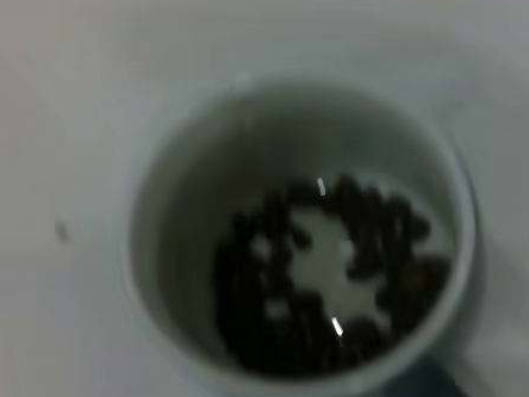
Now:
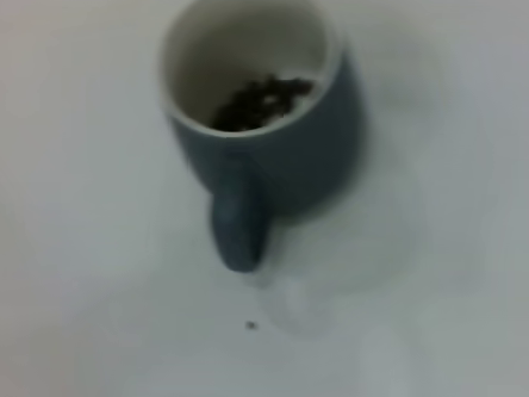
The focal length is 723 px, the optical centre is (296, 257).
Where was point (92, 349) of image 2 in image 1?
out of view
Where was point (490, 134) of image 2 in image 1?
out of view
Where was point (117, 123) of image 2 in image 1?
out of view
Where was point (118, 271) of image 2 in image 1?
out of view
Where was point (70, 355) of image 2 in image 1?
out of view
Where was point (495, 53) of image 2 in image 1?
out of view
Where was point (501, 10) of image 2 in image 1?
out of view
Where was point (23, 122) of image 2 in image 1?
out of view
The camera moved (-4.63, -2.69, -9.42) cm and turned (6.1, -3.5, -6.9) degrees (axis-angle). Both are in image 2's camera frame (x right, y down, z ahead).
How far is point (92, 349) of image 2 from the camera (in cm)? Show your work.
In image 1: out of view, so can't triangulate
Depth ≈ 37.6 cm
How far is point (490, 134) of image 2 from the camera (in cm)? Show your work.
In image 1: out of view, so can't triangulate
Depth ≈ 36.6 cm
